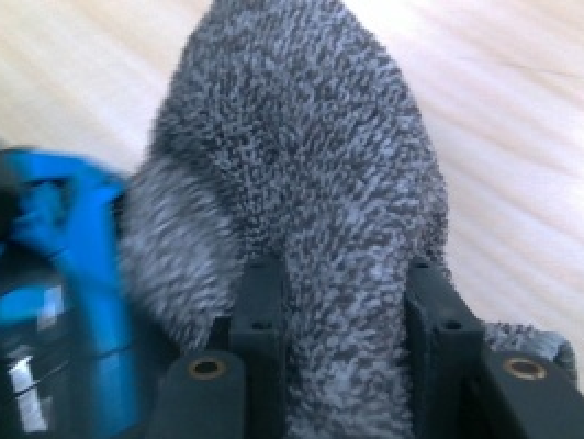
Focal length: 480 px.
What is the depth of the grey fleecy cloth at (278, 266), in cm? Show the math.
Actual size ≈ 6.1 cm
Edge pixels: (126, 278), (441, 254)
Size in pixels = √((441 − 126)² + (278 − 254)²) = 316 px
Distance = focal length × actual size ÷ size in pixels = 480 × 6.1 ÷ 316 = 9.3 cm
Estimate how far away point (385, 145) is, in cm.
7.8
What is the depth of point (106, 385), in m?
0.092
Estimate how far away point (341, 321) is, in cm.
6.7
